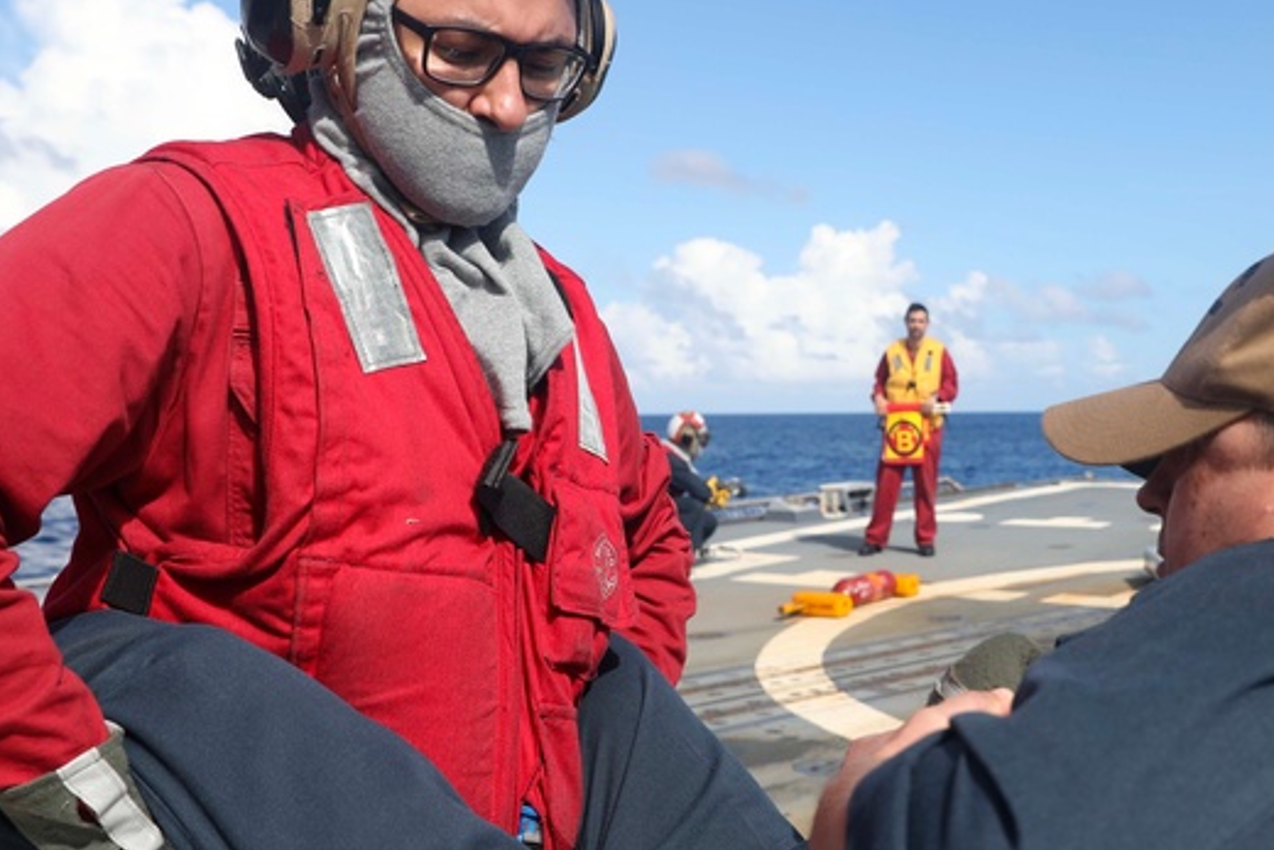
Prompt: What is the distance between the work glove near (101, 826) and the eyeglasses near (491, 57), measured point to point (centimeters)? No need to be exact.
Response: ~58 centimeters

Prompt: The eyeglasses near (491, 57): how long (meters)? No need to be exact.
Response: 0.14 meters or so.

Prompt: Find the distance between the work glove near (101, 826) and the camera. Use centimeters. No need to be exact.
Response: The depth is 105 centimeters.

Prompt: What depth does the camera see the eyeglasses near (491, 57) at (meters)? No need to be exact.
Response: Approximately 1.31 meters.

